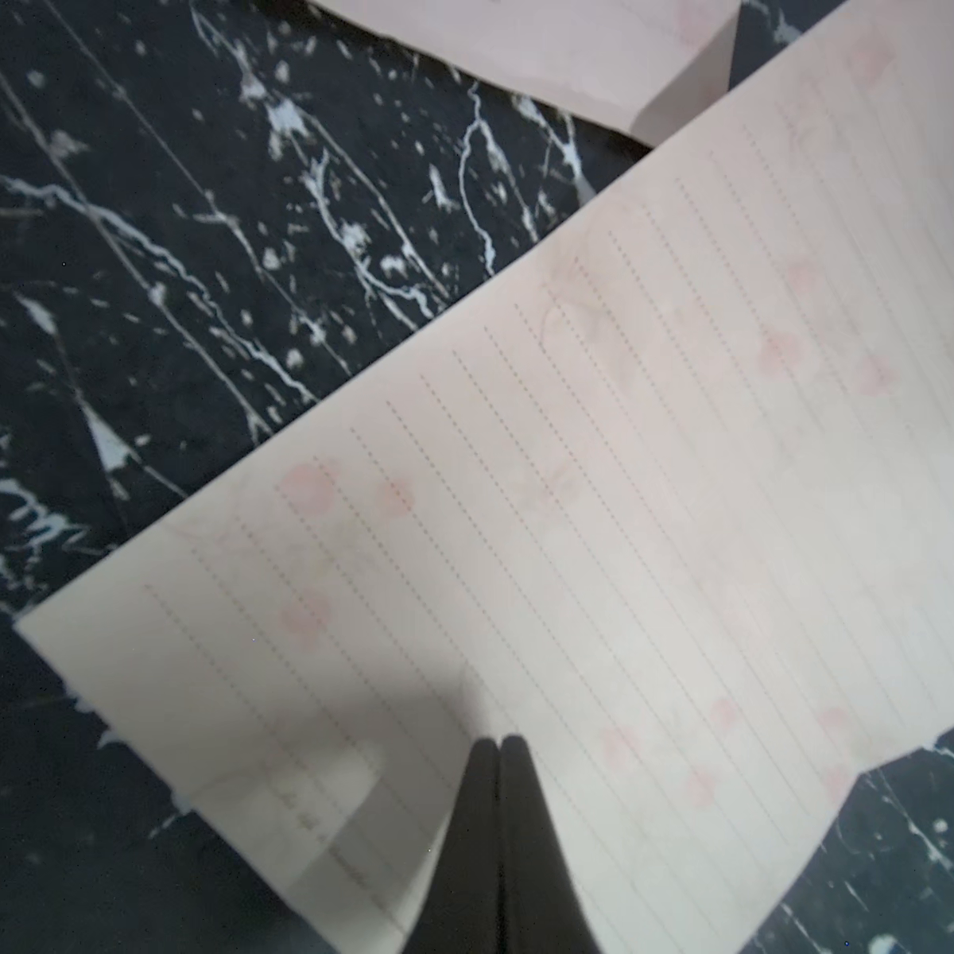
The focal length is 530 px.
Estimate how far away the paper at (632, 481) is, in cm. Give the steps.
True size: about 13.7 cm
Endpoints: (485, 284), (854, 776)
Size in pixels = sqrt((854 - 485)^2 + (776 - 284)^2) = 615 px
Depth = focal length * true size / size in pixels = 530 * 13.7 / 615 = 11.8 cm
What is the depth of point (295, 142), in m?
0.10
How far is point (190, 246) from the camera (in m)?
0.09
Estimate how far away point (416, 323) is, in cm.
10.2
